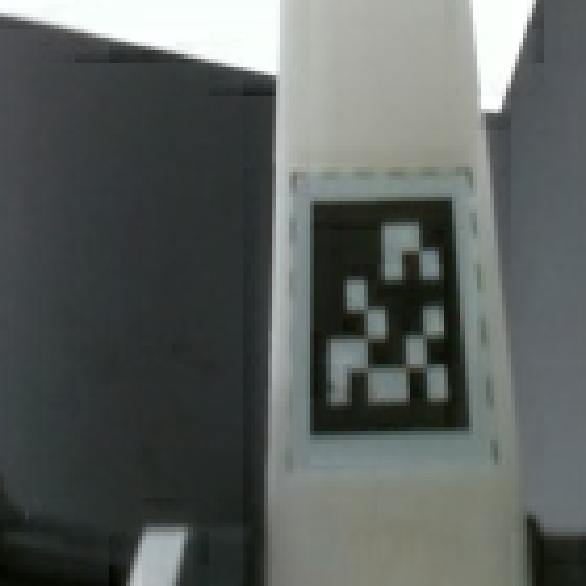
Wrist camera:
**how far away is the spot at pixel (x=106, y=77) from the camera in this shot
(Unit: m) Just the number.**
0.232

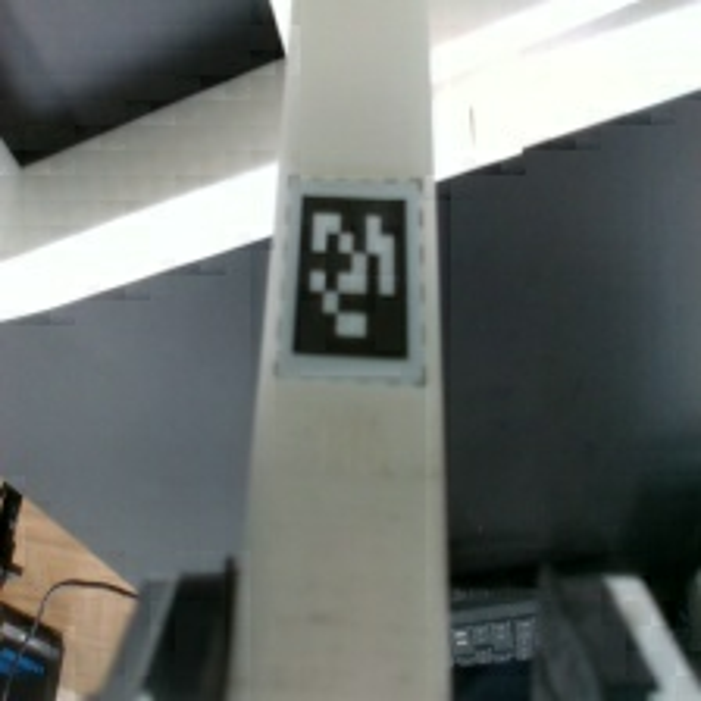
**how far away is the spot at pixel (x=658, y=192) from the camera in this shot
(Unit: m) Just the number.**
0.221

